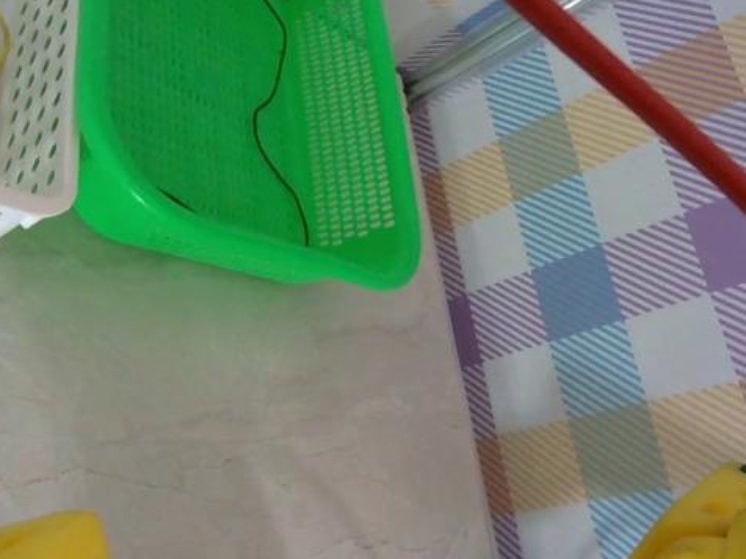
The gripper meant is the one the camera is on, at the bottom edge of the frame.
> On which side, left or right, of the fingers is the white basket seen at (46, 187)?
left
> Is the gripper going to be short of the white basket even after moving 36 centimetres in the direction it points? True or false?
False.
